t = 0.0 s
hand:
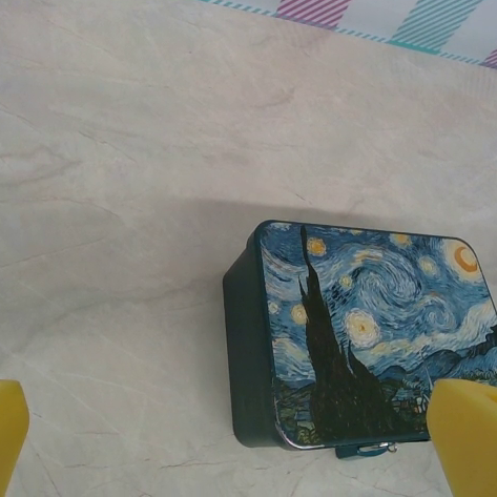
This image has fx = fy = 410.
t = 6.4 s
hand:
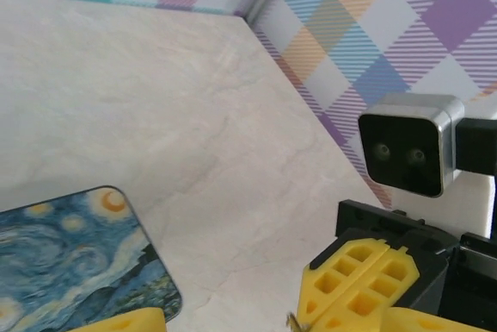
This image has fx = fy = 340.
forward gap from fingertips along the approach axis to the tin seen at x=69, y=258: 13.7 centimeters
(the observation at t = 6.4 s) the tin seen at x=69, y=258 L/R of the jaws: left
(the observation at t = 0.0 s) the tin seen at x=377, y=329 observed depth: 24.3 centimeters
